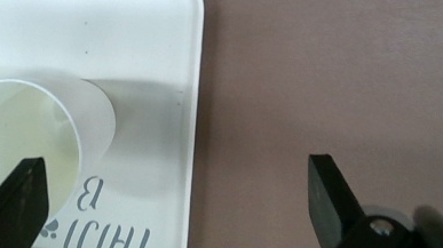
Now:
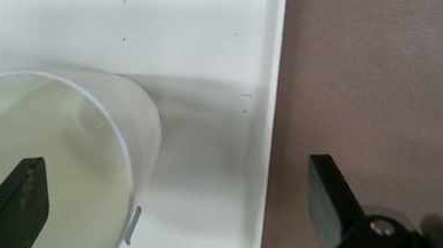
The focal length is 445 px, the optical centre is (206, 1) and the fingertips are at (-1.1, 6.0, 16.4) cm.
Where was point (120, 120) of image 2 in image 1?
[83, 115]
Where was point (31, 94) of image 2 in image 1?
[15, 97]
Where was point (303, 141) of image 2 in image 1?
[222, 126]
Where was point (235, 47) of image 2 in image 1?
[169, 56]
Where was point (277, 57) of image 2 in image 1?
[198, 63]
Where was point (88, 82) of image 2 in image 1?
[59, 87]
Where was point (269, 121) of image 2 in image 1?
[193, 112]
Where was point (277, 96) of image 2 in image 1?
[199, 93]
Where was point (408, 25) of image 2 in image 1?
[297, 35]
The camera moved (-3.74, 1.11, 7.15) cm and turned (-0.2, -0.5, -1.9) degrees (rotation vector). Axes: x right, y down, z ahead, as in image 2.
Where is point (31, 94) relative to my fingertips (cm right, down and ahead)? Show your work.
Match in image 1: (15, 97)
Lens distortion: small
With the camera's turn undone = (15, 97) rotated by (0.2, 0.5, 1.9) degrees = (17, 89)
Disparity in x = 17 - 31 = -14 px
Pixels from centre = 17 - 206 = -189 px
Depth = (focal length · move right - pixels from centre · move ahead) / disparity = (445 · (-3.74) - (-189) · 7.15) / (-14) = (-1664.3 - (-1351.35)) / (-14) = -312.95 / (-14) = 22.4 cm
Right of the camera = (x - centre x) · depth / focal length = (31 - 206) · 22.4 / 445 = -8.8 cm
Down from the camera = (y - centre y) · depth / focal length = (94 - 1) · 22.4 / 445 = 4.7 cm
From the fingertips = (right, down, depth) - fingertips = (-8.8, 4.7, 22.4) - (-1.1, 6.0, 16.4) = (-7.7, -1.3, 6.0) cm
Between the fingers? no
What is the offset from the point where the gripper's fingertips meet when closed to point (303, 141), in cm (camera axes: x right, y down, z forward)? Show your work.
Match in image 1: (222, 126)
Lens distortion: small
With the camera's turn undone = (222, 126) rotated by (0.2, 0.5, 1.9) degrees = (222, 125)
Disparity in x = 222 - 303 = -81 px
Pixels from centre = 222 - 206 = 16 px
Depth = (focal length · move right - pixels from centre · move ahead) / disparity = (445 · (-3.74) - 16 · 7.15) / (-81) = (-1664.3 - 114.4) / (-81) = -1778.7 / (-81) = 22.0 cm
Right of the camera = (x - centre x) · depth / focal length = (303 - 206) · 22.0 / 445 = 4.8 cm
Down from the camera = (y - centre y) · depth / focal length = (141 - 1) · 22.0 / 445 = 6.9 cm
From the fingertips = (right, down, depth) - fingertips = (4.8, 6.9, 22.0) - (-1.1, 6.0, 16.4) = (5.9, 0.9, 5.6) cm
Between the fingers? no
